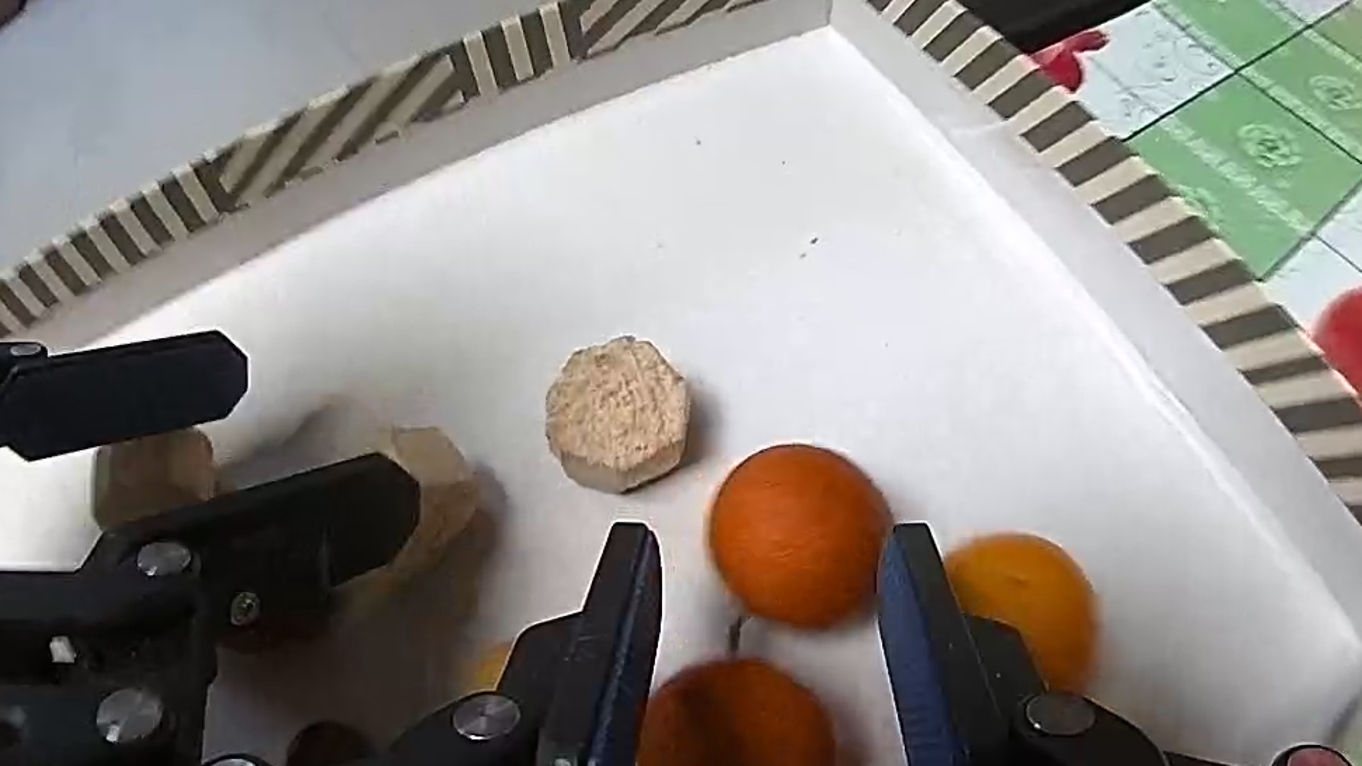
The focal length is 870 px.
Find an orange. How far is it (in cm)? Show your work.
Pixel: (798, 523)
Edges: (774, 619), (816, 446)
Size in pixels = sqrt((816 - 774)^2 + (619 - 446)^2) = 178 px
Real size ≈ 2.9 cm
Depth = focal length * real size / size in pixels = 870 * 2.9 / 178 = 14.2 cm
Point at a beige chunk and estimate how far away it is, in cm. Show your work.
Pixel: (619, 410)
Edges: (547, 437), (689, 394)
Size in pixels = sqrt((689 - 547)^2 + (437 - 394)^2) = 148 px
Real size ≈ 2.7 cm
Depth = focal length * real size / size in pixels = 870 * 2.7 / 148 = 15.9 cm
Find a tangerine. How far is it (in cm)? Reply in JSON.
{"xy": [735, 745], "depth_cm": 11.5}
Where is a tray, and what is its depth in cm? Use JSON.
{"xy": [766, 156], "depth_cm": 21.6}
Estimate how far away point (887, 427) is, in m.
0.170
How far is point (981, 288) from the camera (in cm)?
18.8
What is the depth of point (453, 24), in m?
1.785
